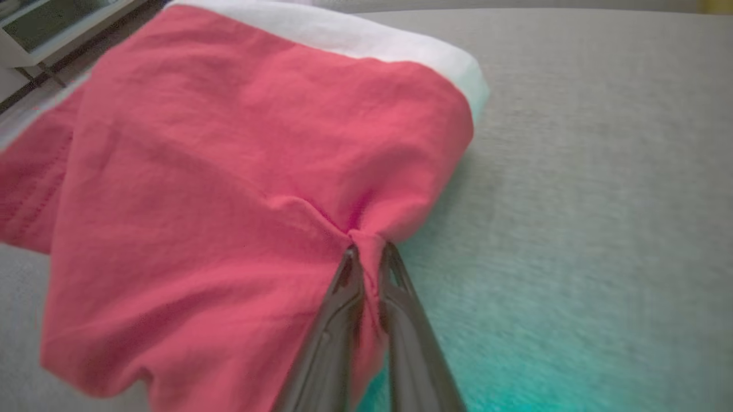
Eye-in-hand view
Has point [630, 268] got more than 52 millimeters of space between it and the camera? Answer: yes
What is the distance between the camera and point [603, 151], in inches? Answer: 4.7 inches
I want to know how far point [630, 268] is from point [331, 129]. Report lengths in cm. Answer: 11.4 centimeters
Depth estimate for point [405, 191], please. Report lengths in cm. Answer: 9.5 centimeters
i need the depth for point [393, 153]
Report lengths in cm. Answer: 9.2 centimeters
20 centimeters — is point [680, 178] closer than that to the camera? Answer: yes
